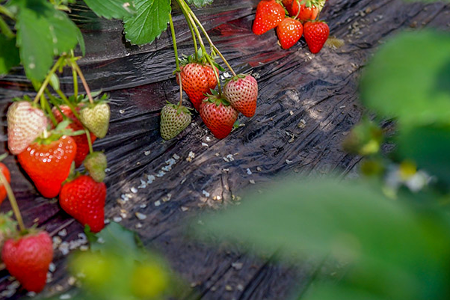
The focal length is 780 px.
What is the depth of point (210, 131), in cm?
64.8
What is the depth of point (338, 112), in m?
0.705
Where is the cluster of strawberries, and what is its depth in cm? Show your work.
Position in the image: (208, 99)
Edge pixels: (161, 112), (256, 87)
Span in the image = √((256 - 161)² + (112 - 87)²) = 98 px
Physical span ≈ 8.0 cm
Depth = focal length · physical span / span in the image = 780 · 8.0 / 98 = 63.7 cm
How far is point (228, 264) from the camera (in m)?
0.512
